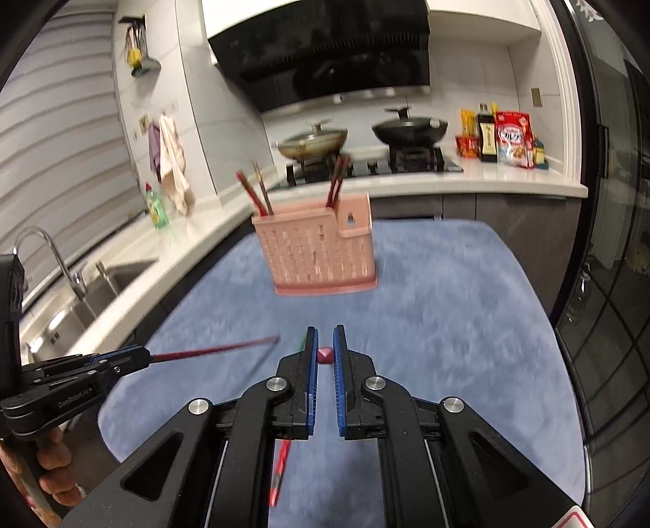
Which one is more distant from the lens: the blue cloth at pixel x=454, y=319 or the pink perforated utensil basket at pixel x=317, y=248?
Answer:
the pink perforated utensil basket
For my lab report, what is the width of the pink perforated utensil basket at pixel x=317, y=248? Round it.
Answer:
18 centimetres
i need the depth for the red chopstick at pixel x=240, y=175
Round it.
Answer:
40 centimetres
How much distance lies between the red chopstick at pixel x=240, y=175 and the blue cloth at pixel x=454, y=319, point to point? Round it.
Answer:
41 centimetres
